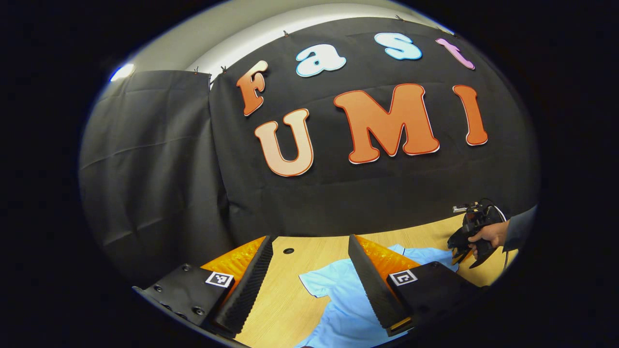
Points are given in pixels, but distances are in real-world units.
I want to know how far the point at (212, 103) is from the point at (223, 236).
1003 mm
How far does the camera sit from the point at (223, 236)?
753 mm
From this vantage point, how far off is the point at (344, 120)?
569 mm
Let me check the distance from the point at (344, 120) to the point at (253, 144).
466 mm
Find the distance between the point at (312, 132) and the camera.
624 mm
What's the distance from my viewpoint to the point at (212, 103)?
804 mm
